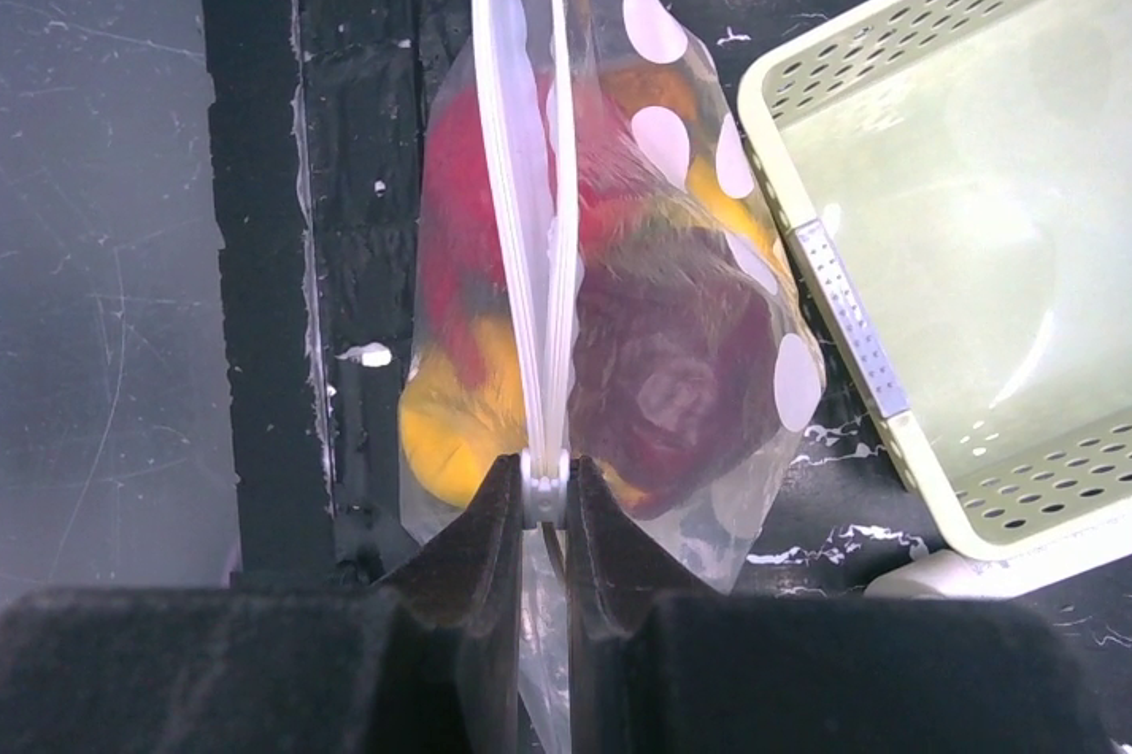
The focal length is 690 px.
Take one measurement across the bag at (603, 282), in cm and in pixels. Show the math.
Physical size: about 12.2 cm
Opposite edges: (418, 264), (796, 302)
Size in pixels = sqrt((796 - 418)^2 + (302 - 264)^2) = 380 px
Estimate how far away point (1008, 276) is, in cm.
32.5
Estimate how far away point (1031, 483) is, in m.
0.289
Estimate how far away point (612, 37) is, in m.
0.203
